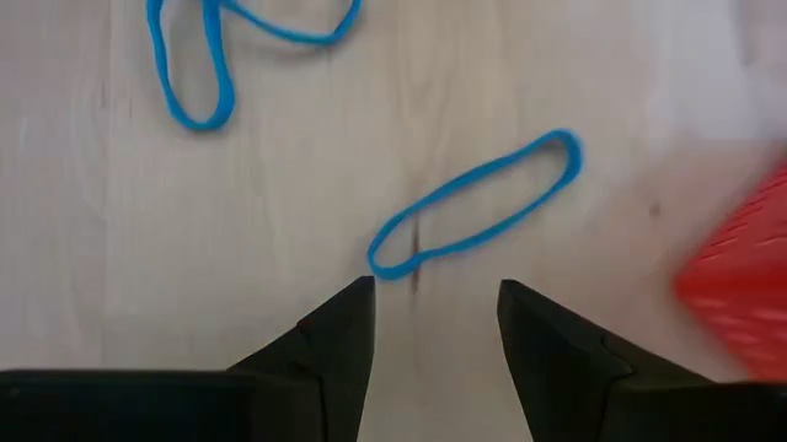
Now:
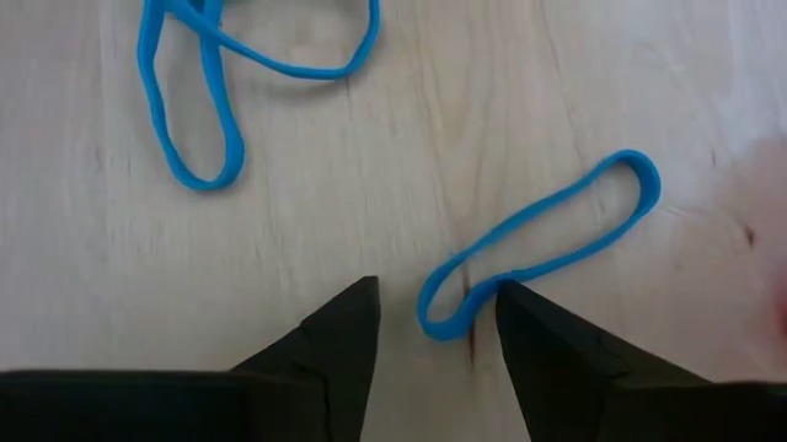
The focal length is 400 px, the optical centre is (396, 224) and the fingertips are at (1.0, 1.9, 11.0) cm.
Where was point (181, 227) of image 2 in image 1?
[174, 165]
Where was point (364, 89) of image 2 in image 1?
[345, 56]
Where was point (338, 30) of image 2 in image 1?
[327, 0]
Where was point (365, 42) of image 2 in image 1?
[350, 13]
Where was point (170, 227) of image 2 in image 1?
[164, 165]
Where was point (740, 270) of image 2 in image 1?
[644, 239]
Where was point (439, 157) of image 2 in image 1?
[402, 121]
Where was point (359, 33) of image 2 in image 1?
[345, 3]
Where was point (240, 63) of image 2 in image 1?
[236, 22]
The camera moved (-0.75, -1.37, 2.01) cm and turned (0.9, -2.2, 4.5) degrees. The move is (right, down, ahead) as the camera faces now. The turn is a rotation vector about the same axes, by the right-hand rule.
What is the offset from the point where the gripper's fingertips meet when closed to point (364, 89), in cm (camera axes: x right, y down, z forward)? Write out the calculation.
In image 1: (345, 56)
Lens distortion: small
With the camera's turn undone = (345, 56) rotated by (-0.9, 2.2, -4.5) degrees = (348, 68)
Disparity in y = 68 − 89 = -21 px
Pixels from centre = 68 − 224 = -156 px
Depth = (focal length × move down − pixels from centre × move ahead) ÷ disparity = (400 × (-1.37) − (-156) × 2.01) ÷ (-21) = (-548 − (-313.56)) ÷ (-21) = -234.44 ÷ (-21) = 11.2 cm
Right of the camera = (x − centre x) × depth ÷ focal length = (364 − 396) × 11.2 ÷ 400 = -0.9 cm
Down from the camera = (y − centre y) × depth ÷ focal length = (89 − 224) × 11.2 ÷ 400 = -3.8 cm
Offset = (right, down, depth) − fingertips = (-0.9, -3.8, 11.2) − (1.0, 1.9, 11.0) = (-1.9, -5.7, 0.2) cm
Would the fingertips close on that exact spot? no
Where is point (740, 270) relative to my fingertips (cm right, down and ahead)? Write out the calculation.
In image 1: (644, 239)
Lens distortion: small
With the camera's turn undone = (644, 239) rotated by (-0.9, 2.2, -4.5) degrees = (667, 225)
Disparity in x = 667 − 740 = -73 px
Pixels from centre = 667 − 396 = 271 px
Depth = (focal length × move right − pixels from centre × move ahead) ÷ disparity = (400 × (-0.75) − 271 × 2.01) ÷ (-73) = (-300 − 544.71) ÷ (-73) = -844.71 ÷ (-73) = 11.6 cm
Right of the camera = (x − centre x) × depth ÷ focal length = (740 − 396) × 11.6 ÷ 400 = 10.0 cm
Down from the camera = (y − centre y) × depth ÷ focal length = (270 − 224) × 11.6 ÷ 400 = 1.3 cm
Offset = (right, down, depth) − fingertips = (10.0, 1.3, 11.6) − (1.0, 1.9, 11.0) = (9.0, -0.6, 0.6) cm
Would the fingertips close on that exact spot? no
